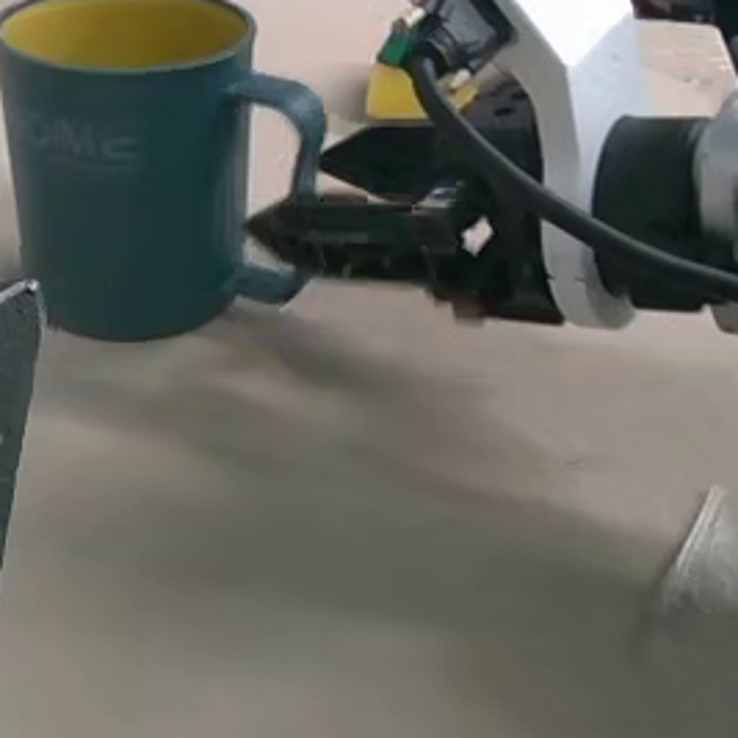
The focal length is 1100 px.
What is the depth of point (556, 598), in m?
0.262
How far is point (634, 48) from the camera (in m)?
0.272
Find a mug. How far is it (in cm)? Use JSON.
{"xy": [131, 87], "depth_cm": 29.9}
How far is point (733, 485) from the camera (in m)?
0.299
